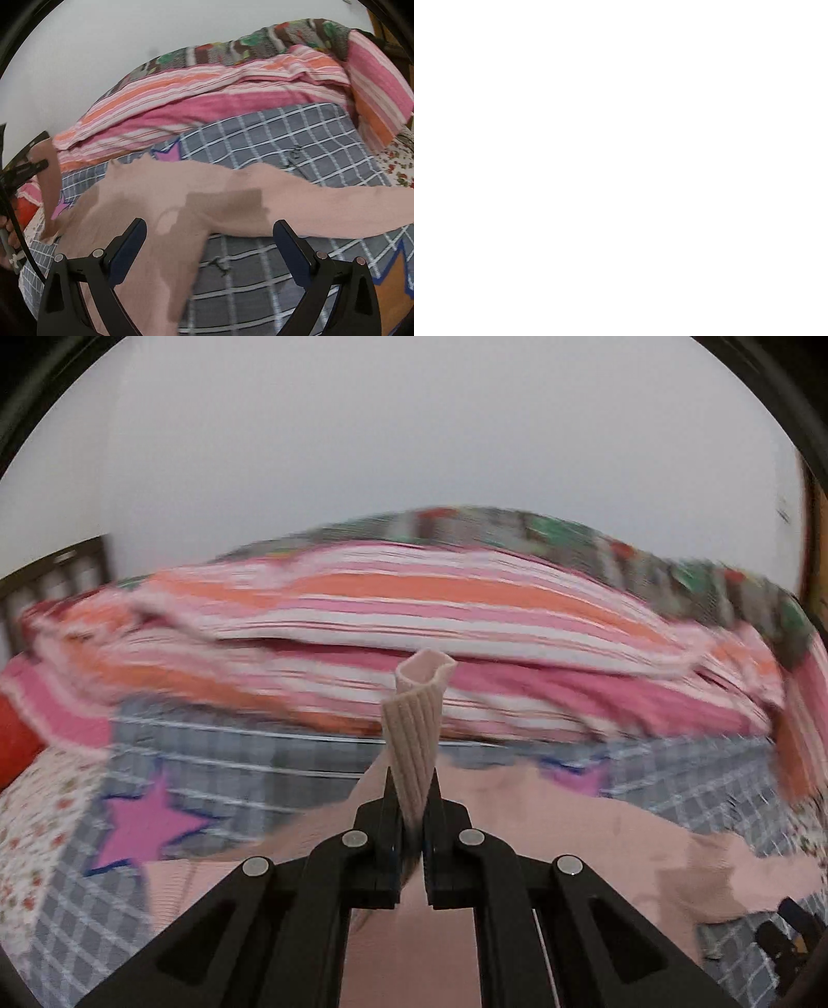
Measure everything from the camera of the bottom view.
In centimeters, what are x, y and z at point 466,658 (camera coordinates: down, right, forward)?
(-3.6, 5.3, 29.7)

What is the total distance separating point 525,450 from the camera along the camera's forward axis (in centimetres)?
37.7

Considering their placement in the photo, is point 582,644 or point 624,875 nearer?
point 624,875

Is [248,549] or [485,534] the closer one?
[485,534]

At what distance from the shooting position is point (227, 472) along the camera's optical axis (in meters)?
0.464

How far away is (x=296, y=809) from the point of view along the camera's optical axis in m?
0.279

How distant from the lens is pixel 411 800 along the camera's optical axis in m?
0.081

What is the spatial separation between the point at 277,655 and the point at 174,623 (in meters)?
0.158

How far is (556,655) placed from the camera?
0.286 m

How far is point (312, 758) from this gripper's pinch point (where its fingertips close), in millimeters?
187

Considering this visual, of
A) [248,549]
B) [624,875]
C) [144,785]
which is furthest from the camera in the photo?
[248,549]

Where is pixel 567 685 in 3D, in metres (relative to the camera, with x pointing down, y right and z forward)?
(-0.010, 0.160, 0.297)

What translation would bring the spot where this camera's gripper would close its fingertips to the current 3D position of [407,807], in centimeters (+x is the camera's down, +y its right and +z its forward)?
(-0.5, 0.0, -4.8)

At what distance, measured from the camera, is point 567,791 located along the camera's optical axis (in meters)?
0.291

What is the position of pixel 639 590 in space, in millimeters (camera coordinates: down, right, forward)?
(-164, 355, 377)

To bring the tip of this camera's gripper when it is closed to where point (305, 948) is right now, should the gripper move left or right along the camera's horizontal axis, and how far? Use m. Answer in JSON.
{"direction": "left", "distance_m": 0.018}

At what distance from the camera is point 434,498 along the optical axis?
1.414 feet

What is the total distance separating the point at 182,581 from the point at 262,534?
0.252 metres

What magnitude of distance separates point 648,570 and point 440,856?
55.6 cm

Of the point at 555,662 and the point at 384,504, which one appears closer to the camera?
the point at 555,662

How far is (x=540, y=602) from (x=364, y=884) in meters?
0.311

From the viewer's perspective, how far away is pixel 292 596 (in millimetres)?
298

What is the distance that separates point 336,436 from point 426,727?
0.593m

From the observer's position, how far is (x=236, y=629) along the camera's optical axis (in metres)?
0.292

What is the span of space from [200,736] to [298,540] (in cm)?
29.6

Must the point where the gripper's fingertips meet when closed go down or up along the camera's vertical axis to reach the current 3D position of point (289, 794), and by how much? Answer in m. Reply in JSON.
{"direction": "down", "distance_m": 0.060}

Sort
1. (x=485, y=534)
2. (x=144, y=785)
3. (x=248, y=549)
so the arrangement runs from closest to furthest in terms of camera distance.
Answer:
(x=144, y=785) → (x=485, y=534) → (x=248, y=549)
